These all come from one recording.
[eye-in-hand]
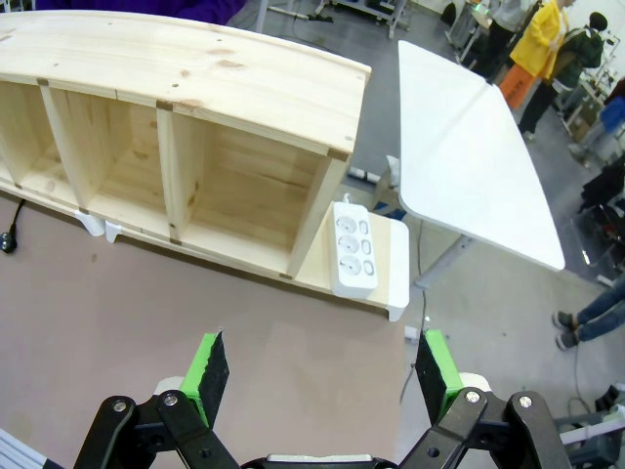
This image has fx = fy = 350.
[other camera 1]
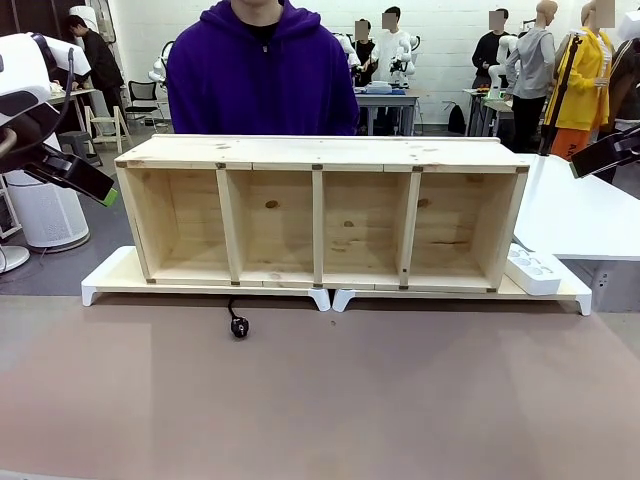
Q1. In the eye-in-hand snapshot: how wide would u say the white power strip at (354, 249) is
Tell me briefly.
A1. The real-world width of the white power strip at (354, 249) is close to 7.3 cm.

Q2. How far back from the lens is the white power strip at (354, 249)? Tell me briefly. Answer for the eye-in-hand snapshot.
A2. The z-distance from the camera to the white power strip at (354, 249) is 59.6 cm.

